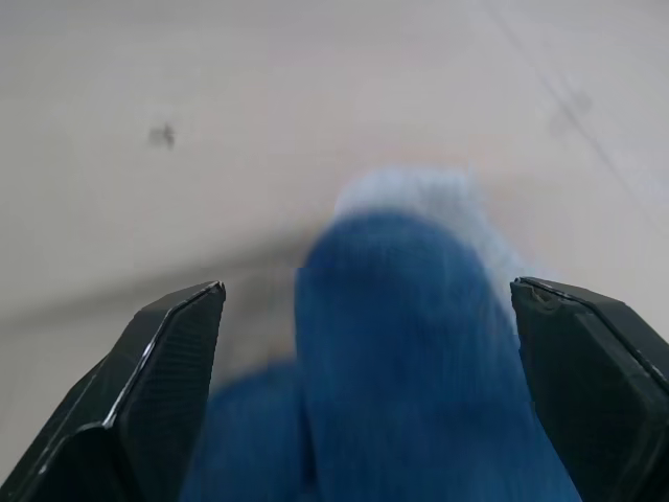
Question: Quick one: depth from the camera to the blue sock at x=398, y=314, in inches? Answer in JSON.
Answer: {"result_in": 4.2}

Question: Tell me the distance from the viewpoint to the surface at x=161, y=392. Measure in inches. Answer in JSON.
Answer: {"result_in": 2.6}

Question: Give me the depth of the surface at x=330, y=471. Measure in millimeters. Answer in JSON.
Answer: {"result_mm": 90}

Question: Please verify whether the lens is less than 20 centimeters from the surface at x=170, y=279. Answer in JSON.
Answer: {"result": true}

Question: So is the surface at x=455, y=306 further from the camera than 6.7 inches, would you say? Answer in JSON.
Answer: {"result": false}

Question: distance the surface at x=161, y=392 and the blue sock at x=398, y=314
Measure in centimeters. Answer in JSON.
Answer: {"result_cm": 6.0}

